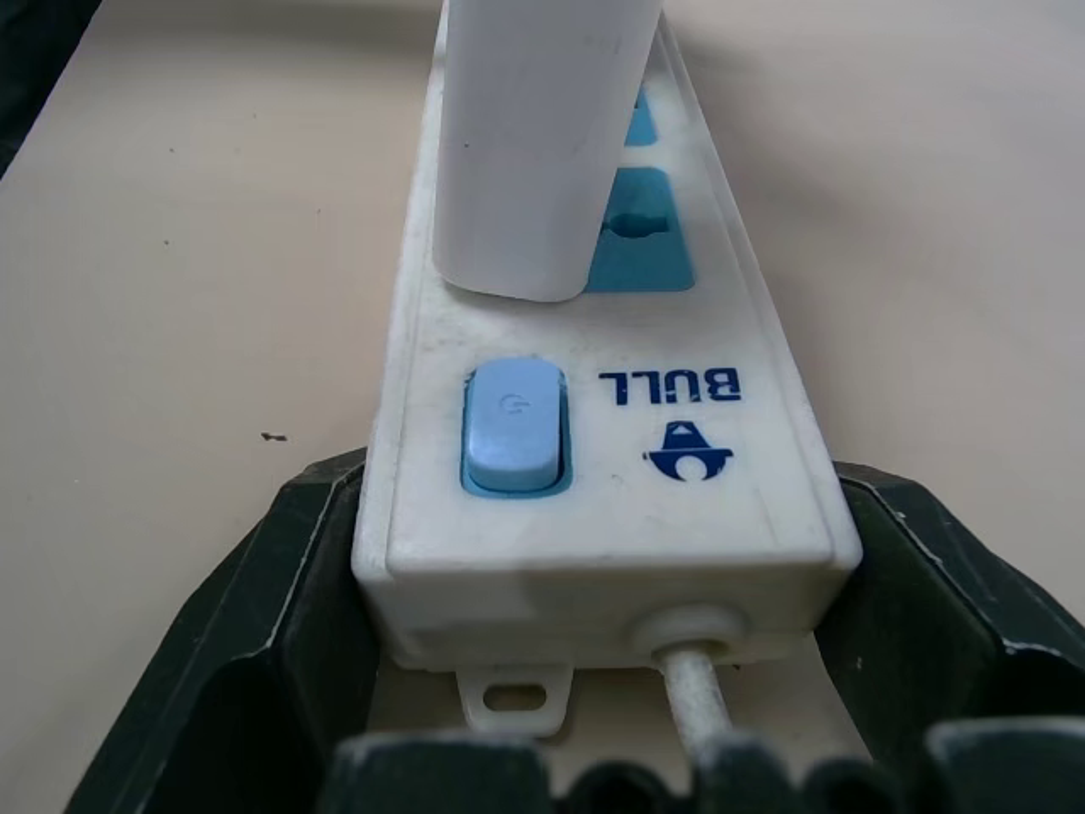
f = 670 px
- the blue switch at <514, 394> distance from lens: 7.7 centimeters
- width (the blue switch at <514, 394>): 1.1 centimeters
